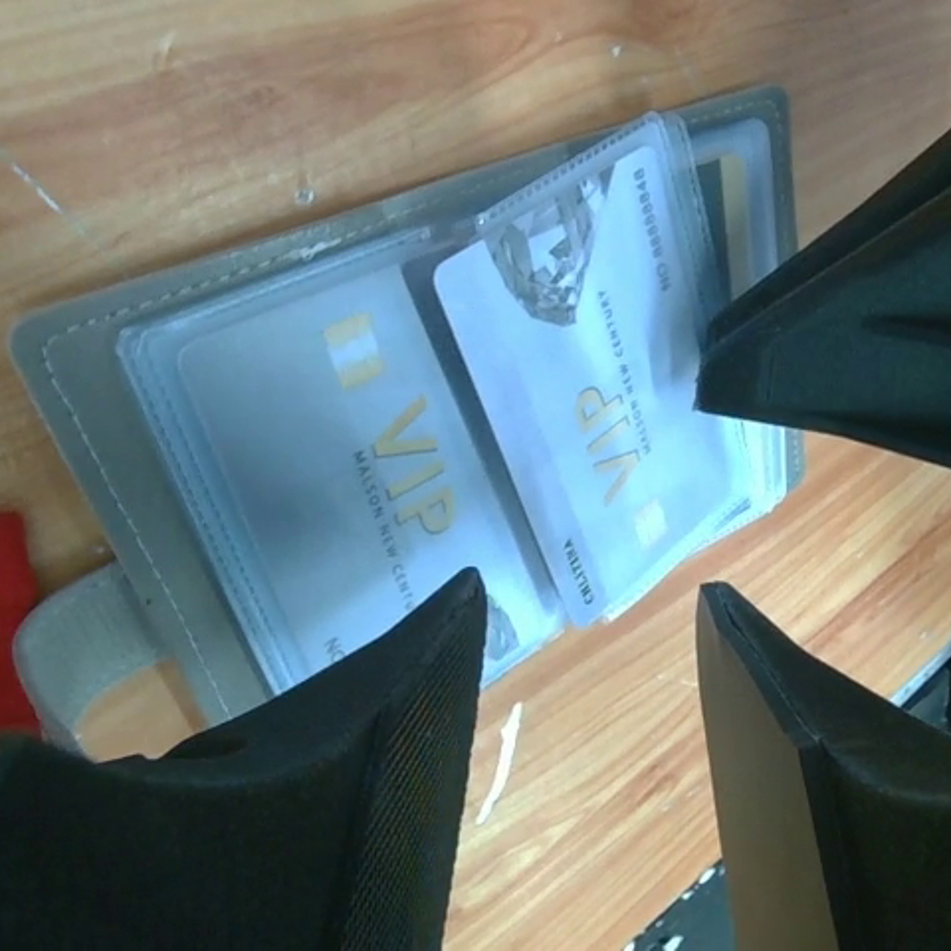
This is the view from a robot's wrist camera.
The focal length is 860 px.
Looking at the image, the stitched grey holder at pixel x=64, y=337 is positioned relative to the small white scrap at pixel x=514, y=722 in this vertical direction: up.
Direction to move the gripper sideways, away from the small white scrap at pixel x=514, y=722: right.
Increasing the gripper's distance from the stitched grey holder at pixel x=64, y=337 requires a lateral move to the right.
